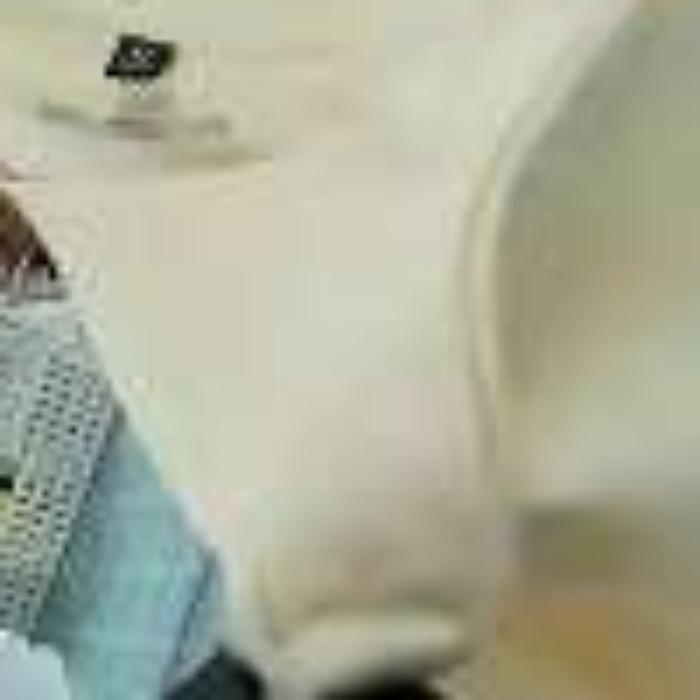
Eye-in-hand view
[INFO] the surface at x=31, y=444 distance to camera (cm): 119.5
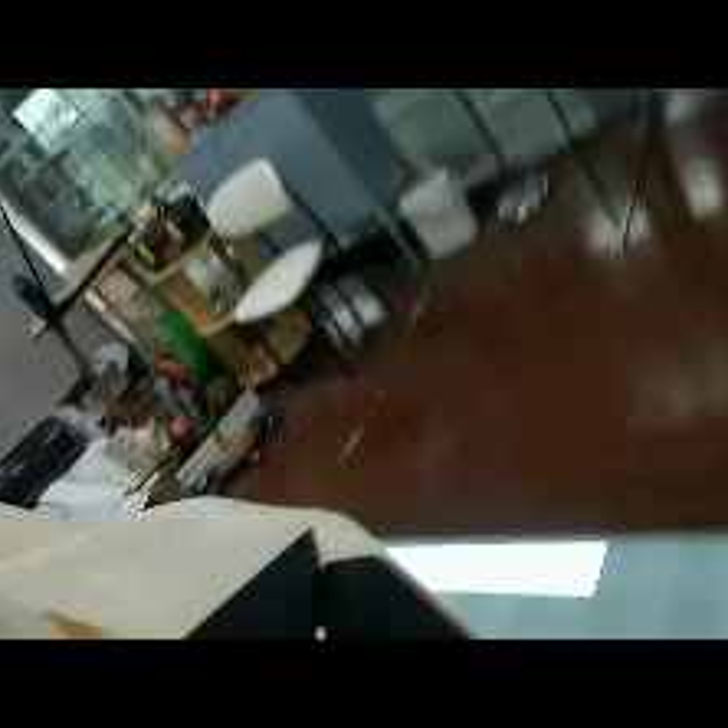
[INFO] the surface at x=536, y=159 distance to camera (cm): 296.7
